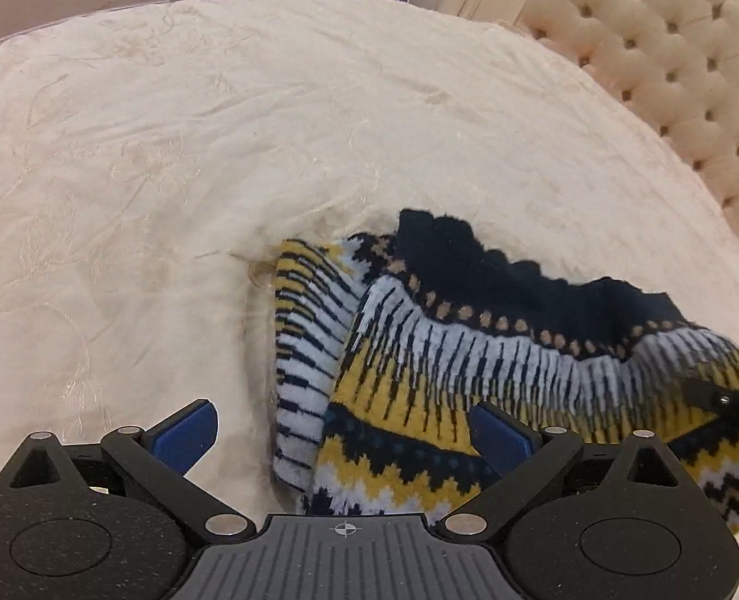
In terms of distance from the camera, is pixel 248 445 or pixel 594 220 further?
pixel 594 220

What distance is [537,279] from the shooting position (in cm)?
27.4

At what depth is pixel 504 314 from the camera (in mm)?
250

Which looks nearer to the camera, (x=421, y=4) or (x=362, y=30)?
(x=362, y=30)

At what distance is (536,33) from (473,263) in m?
1.113

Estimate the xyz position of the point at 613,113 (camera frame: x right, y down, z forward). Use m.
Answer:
(0.566, -0.429, 0.732)

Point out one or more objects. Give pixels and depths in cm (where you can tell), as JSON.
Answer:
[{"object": "tufted cream headboard", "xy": [676, 59]}, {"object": "cream bedspread", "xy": [131, 166], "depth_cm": 23.4}, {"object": "small knitted garment", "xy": [458, 341], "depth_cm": 23.1}]

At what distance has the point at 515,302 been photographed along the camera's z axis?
258 millimetres

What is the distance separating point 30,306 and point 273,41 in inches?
15.71

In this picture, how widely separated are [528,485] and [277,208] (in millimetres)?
238

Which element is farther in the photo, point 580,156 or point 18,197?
point 580,156

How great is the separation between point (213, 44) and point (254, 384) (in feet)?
1.245

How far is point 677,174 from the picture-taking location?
2.400 ft

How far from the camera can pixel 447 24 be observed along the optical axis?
0.708m

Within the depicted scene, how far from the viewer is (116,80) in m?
0.272

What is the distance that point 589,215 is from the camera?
1.440 feet

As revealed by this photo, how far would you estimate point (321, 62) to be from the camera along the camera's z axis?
1.328 ft

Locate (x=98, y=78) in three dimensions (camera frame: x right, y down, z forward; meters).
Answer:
(-0.243, -0.208, 0.265)
